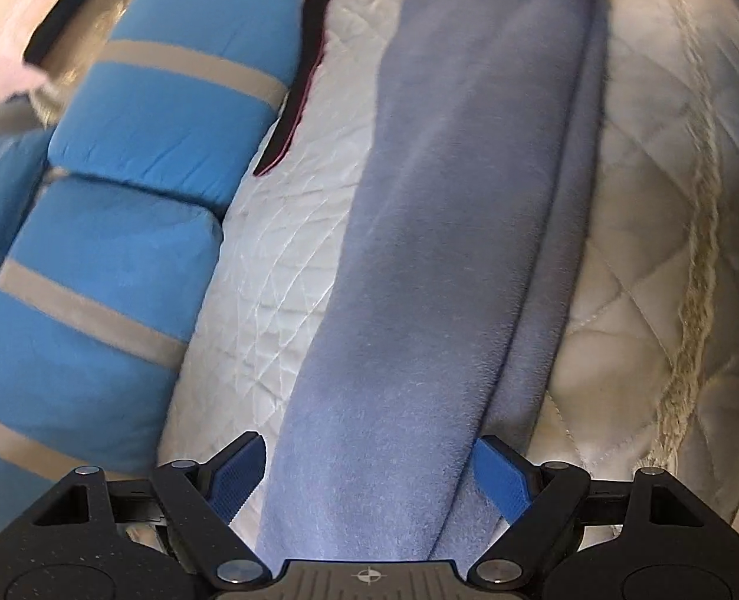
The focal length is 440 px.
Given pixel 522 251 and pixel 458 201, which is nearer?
pixel 522 251

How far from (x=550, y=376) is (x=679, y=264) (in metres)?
0.064

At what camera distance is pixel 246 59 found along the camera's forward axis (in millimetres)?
566

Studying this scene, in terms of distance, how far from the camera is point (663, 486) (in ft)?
0.250

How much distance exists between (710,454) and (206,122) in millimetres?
641

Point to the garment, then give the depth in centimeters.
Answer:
(460, 208), 17.8 centimeters

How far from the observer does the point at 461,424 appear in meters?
0.150

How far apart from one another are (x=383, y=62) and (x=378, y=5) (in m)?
0.278

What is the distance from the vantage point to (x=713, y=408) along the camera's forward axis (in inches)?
4.39

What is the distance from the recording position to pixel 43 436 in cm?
43.2

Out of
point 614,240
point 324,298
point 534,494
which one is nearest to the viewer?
point 534,494

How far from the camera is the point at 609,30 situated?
0.171 metres

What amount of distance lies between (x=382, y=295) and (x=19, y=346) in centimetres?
54.0

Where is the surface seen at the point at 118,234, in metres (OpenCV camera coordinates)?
(-0.331, -0.093, 0.511)

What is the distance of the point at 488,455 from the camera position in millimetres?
129

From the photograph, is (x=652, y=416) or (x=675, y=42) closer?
(x=652, y=416)

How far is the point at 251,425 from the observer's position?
0.327 m

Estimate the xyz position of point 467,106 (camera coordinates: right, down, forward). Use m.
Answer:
(0.047, -0.094, 0.194)
